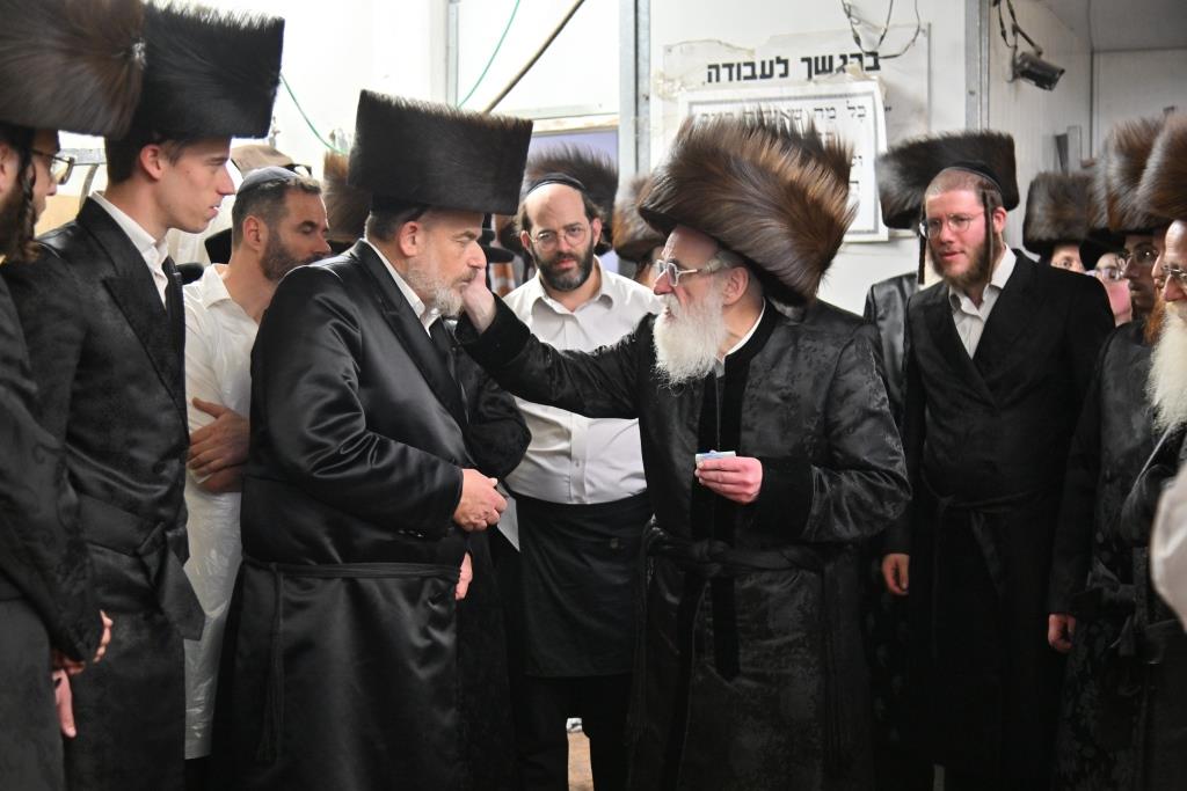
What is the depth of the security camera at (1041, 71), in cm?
550.0
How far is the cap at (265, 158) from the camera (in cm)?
470.0
